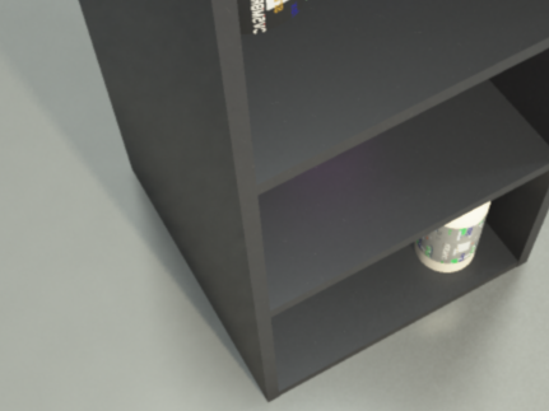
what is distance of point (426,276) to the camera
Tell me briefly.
Maybe 77.9 cm.
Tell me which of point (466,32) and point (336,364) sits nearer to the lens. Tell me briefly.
Point (466,32).
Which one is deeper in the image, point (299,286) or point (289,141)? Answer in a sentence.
That would be point (299,286).
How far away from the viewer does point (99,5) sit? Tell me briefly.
Somewhere near 58.3 cm.
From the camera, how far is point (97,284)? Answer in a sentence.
Its depth is about 79.8 cm.
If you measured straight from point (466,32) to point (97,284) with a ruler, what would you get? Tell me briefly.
About 41.6 cm apart.
